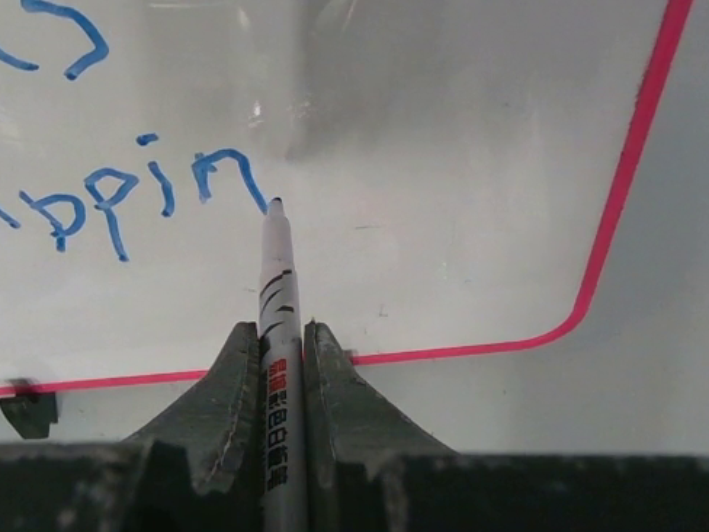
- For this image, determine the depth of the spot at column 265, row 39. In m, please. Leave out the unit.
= 0.168
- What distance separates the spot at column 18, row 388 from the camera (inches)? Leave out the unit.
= 11.3
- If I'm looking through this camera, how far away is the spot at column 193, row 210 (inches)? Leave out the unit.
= 8.3
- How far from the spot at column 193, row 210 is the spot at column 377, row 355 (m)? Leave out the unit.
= 0.116
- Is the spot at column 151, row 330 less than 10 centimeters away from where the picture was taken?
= Nope
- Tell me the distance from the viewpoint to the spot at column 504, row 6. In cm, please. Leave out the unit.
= 16.8
